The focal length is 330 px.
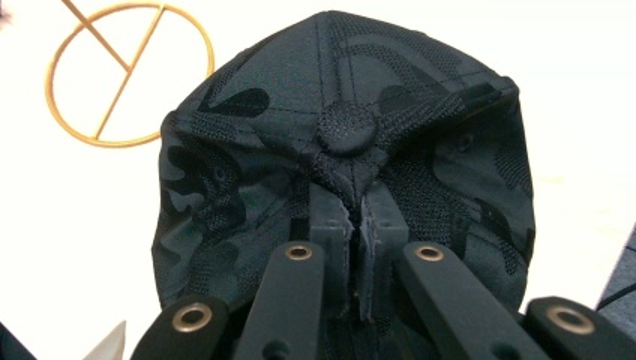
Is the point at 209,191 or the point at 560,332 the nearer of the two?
the point at 560,332

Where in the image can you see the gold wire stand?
(123, 71)

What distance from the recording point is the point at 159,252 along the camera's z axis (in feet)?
0.45

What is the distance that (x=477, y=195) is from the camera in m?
0.13

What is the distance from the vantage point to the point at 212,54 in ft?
1.07

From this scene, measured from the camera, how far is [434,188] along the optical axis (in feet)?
0.40

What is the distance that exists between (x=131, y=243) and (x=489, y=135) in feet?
0.91

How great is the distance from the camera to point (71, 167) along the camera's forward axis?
29.7cm

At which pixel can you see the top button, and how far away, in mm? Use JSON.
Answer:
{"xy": [345, 128], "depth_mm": 103}

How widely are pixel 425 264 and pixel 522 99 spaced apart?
1.006 ft

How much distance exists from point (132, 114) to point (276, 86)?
0.25 meters

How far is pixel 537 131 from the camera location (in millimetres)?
295

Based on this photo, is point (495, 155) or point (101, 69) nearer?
point (495, 155)

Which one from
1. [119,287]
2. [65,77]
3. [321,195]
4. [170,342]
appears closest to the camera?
[170,342]

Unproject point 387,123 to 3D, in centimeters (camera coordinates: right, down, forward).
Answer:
(2.3, -1.8, 10.6)

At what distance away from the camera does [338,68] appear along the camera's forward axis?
0.396 feet

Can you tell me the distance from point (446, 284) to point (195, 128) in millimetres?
95

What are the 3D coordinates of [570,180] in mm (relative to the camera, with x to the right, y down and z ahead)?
(220, 1, 281)

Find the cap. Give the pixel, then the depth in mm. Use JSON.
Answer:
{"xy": [248, 150], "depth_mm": 116}

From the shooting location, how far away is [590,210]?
272mm
